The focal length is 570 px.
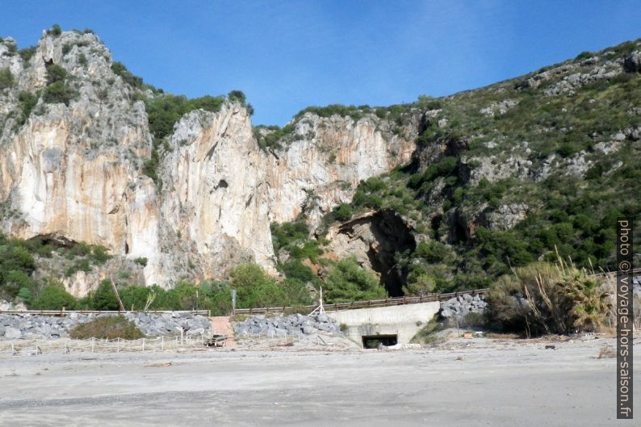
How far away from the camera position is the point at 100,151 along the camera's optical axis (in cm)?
4966

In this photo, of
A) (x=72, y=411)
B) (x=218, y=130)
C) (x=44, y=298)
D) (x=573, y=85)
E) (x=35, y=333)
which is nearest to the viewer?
(x=72, y=411)

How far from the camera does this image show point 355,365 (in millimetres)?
16516

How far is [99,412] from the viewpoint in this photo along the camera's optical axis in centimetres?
985

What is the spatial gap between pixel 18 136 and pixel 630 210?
5046cm

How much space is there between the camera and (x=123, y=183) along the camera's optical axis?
50000 mm

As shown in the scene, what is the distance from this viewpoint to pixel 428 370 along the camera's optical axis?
1431cm

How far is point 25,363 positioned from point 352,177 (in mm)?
60612

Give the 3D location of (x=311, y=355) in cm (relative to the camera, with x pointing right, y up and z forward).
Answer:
(-34, -513, 2070)

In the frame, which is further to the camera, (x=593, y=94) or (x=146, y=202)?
(x=593, y=94)

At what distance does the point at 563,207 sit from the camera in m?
52.4

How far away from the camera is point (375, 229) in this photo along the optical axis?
72375 millimetres

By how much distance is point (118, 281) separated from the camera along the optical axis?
4588 centimetres

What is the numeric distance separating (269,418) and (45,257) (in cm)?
4242

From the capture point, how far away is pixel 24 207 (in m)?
46.6

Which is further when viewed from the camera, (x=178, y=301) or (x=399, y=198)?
(x=399, y=198)

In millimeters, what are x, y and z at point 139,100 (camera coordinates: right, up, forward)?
(-17728, 11055, 56094)

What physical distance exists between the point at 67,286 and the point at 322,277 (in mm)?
28850

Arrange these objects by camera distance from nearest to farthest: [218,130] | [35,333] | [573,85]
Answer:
[35,333] < [218,130] < [573,85]

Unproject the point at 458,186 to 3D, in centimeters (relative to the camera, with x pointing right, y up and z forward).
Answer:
(1565, 301, 6481)

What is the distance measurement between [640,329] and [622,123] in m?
40.7

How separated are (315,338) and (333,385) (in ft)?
59.7
